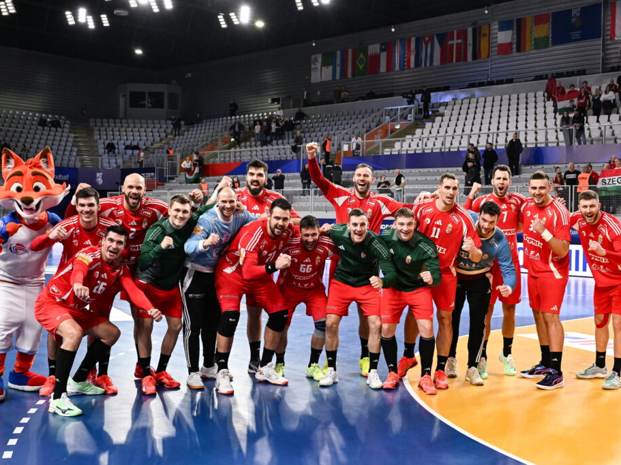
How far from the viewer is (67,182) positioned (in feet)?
109

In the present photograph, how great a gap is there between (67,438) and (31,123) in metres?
34.6

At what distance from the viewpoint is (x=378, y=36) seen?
109 feet

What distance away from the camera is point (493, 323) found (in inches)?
402

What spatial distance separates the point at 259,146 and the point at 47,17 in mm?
12396

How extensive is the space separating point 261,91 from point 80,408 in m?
34.1

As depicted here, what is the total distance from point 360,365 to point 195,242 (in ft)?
7.83

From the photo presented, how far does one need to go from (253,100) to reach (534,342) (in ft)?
105

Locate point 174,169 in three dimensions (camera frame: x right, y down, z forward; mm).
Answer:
(-6337, -2947, 30360)

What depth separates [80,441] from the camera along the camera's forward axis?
485cm

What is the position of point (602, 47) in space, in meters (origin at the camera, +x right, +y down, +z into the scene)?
(11.78, -7.46, 26.56)

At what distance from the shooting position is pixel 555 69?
27.8m

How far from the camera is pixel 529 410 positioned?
5.85 metres

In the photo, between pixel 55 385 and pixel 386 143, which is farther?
pixel 386 143

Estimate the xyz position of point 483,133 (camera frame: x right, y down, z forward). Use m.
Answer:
(5.80, -3.31, 22.00)

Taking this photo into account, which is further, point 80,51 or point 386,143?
point 80,51

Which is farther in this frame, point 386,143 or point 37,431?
point 386,143

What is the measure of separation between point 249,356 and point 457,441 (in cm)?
334

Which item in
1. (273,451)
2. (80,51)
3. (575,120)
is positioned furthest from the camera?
(80,51)

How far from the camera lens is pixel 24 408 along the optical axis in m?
5.67

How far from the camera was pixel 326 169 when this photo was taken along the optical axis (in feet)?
71.1

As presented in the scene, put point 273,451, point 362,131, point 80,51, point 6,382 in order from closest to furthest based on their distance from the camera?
point 273,451 → point 6,382 → point 362,131 → point 80,51

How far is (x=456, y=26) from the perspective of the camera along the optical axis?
3047 cm
